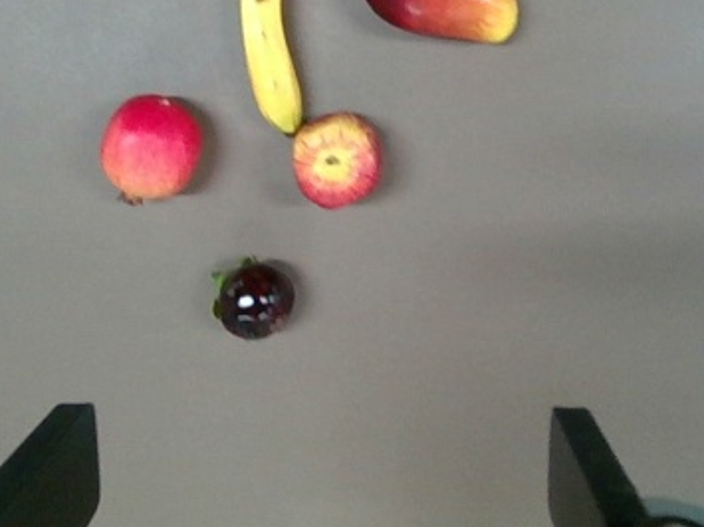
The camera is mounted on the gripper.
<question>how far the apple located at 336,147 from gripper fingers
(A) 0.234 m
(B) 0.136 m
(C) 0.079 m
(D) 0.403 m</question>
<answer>D</answer>
